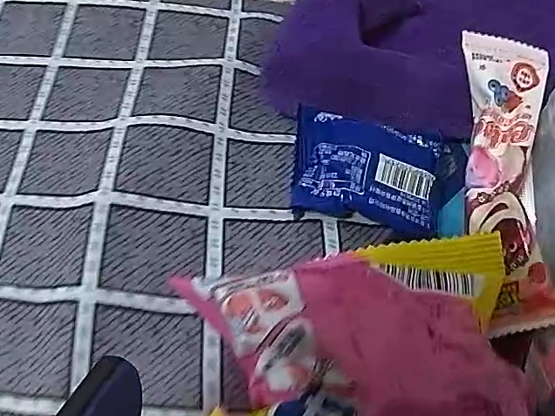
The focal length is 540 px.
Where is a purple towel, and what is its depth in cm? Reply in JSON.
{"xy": [533, 17], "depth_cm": 33.2}
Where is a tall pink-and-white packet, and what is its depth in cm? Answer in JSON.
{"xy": [503, 130], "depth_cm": 19.8}
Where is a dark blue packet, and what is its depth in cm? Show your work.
Location: (367, 170)
Opposite edges: (295, 157), (439, 188)
Apparent size = sqrt((439 - 295)**2 + (188 - 157)**2) = 147 px
Physical size ~ 5.7 cm
Distance = focal length * physical size / apparent size = 540 * 5.7 / 147 = 20.9 cm
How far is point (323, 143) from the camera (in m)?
0.20
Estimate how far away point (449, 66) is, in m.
0.21
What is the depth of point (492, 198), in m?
0.18
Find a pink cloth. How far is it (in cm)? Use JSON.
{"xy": [429, 409], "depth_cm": 11.0}
